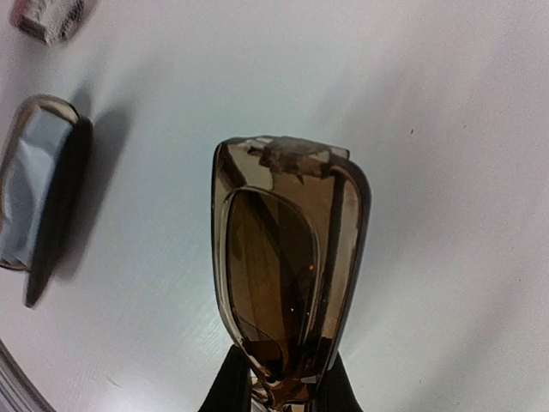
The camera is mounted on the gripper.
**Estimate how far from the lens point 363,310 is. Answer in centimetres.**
17.7

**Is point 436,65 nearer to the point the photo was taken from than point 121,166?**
yep

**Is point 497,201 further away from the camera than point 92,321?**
nope

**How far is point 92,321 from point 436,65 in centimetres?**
35.0

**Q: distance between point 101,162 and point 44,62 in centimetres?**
18.1

